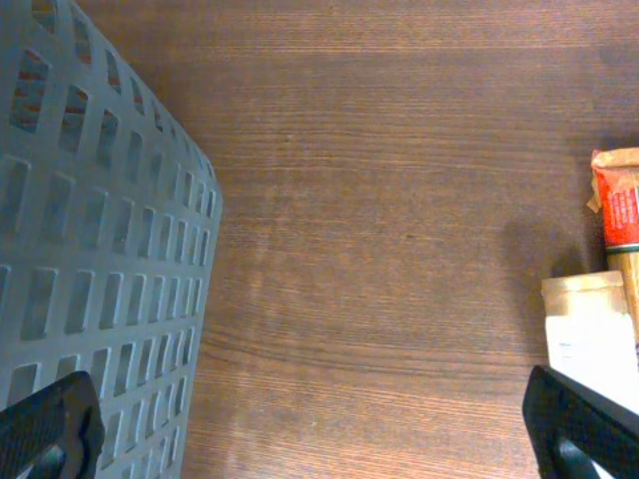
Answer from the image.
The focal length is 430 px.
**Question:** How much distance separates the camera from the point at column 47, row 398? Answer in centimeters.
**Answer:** Its depth is about 7.9 cm.

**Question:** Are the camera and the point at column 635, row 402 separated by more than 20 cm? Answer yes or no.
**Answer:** Yes.

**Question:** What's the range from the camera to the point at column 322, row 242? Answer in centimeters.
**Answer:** Approximately 36.4 cm.

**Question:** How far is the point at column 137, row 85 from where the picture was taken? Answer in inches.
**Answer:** Roughly 8.9 in from the viewpoint.

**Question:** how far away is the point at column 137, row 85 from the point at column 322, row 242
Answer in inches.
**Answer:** I'd say 7.4 in.

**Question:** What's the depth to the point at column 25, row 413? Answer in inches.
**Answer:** Somewhere near 2.9 in.

